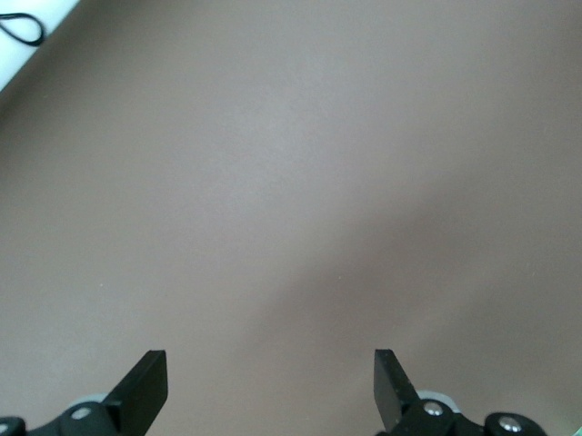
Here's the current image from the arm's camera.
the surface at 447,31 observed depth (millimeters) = 446
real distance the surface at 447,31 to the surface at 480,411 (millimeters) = 537
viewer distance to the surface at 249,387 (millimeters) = 529
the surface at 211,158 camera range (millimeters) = 482
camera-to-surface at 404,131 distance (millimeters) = 466
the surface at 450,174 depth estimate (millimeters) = 472
